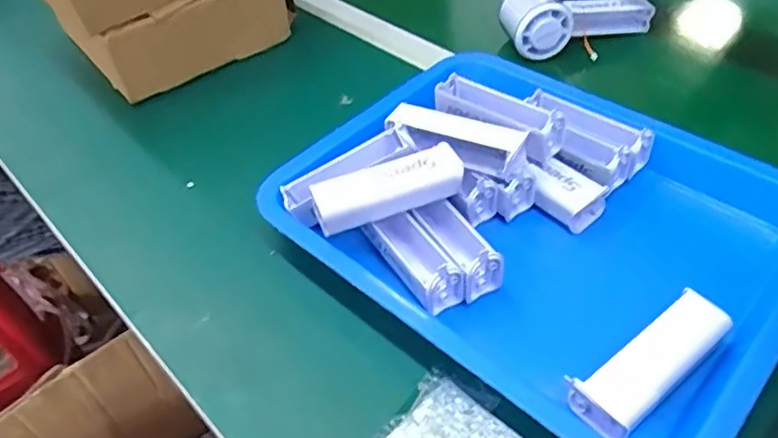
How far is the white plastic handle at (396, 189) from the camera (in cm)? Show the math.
Edges: (315, 212), (464, 163)
Actual span ≈ 10.6 cm
Span in the image = √((464 - 315)² + (212 - 163)²) = 157 px
Focal length ≈ 610 px
Depth = focal length × actual span / span in the image = 610 × 10.6 / 157 = 41.2 cm
